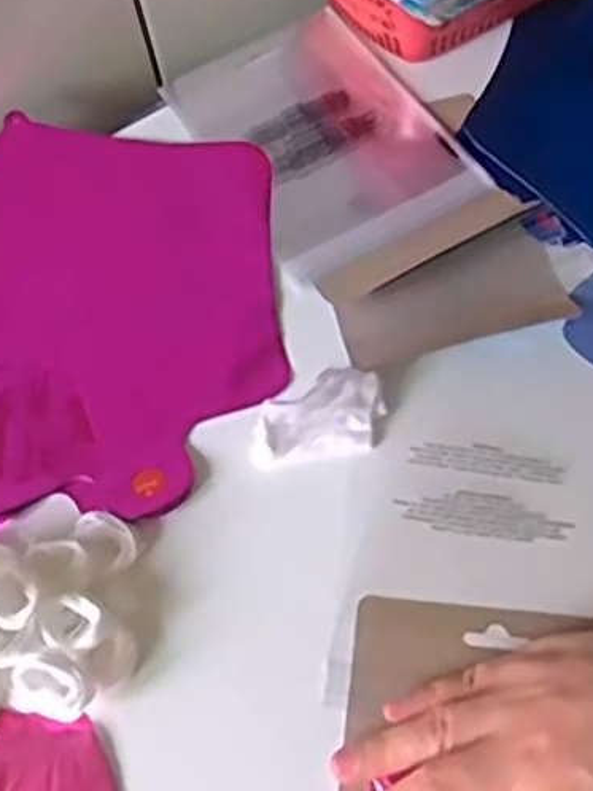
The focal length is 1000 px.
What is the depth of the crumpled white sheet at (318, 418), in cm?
45.3
